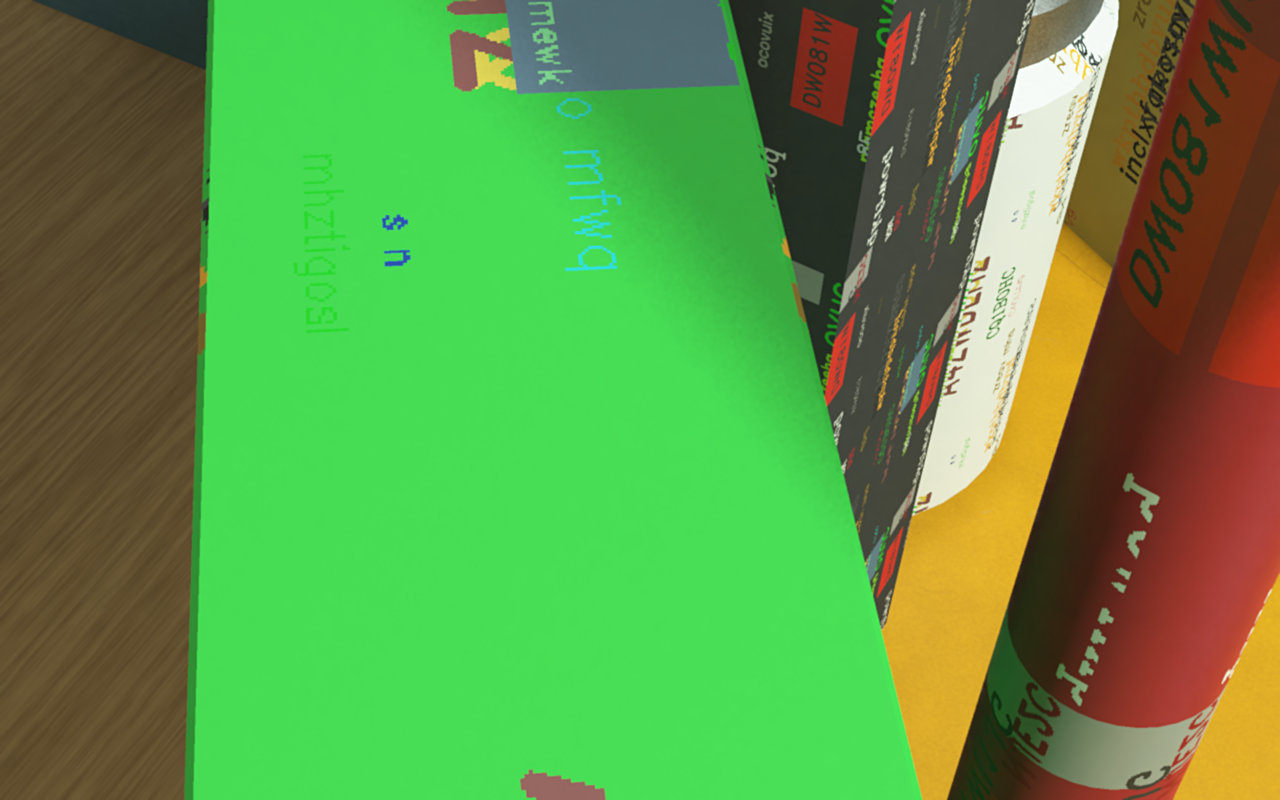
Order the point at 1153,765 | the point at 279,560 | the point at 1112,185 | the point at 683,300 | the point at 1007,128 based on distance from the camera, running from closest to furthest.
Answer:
the point at 279,560 → the point at 683,300 → the point at 1153,765 → the point at 1007,128 → the point at 1112,185

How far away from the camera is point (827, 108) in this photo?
24.6cm

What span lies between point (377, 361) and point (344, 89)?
0.040m

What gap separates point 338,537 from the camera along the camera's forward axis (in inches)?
6.99

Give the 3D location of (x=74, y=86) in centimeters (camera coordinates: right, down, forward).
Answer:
(-51.1, -28.3, 183.9)

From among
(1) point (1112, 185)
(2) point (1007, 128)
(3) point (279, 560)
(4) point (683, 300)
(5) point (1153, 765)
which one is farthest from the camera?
(1) point (1112, 185)

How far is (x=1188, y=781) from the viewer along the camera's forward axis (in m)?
0.391

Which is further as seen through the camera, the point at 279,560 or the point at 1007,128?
the point at 1007,128

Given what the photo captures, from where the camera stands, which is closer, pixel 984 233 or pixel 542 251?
pixel 542 251

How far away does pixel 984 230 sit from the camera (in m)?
0.363

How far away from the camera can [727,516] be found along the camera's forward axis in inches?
7.14

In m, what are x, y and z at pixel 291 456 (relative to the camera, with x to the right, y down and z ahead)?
(-0.031, 0.005, 0.183)

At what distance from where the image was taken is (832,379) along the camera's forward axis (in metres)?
0.281

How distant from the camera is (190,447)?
5.133ft

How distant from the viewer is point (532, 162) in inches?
8.33

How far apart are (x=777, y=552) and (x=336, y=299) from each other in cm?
5.1

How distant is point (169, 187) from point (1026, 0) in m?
1.542

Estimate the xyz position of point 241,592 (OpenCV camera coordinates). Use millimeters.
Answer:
(-34, 16, 173)

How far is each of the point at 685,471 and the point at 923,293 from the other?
134 mm

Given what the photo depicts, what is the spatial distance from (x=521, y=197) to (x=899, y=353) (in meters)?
0.119

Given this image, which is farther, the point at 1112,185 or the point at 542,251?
the point at 1112,185

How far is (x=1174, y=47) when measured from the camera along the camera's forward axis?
43.7 cm
